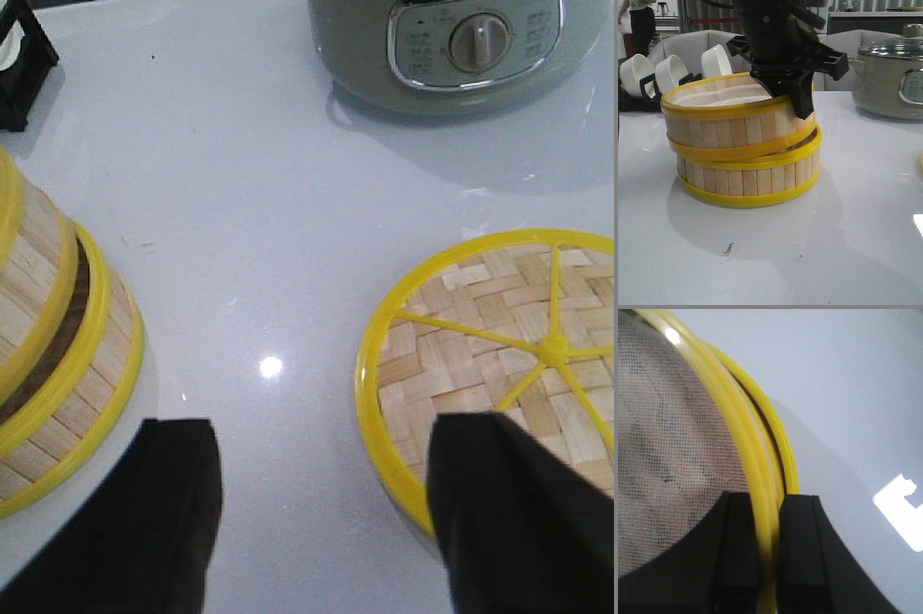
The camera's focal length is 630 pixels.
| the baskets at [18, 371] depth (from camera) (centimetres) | 33.4 |
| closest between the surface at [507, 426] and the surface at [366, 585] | surface at [507, 426] |
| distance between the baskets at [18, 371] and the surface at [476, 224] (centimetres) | 31.5 |
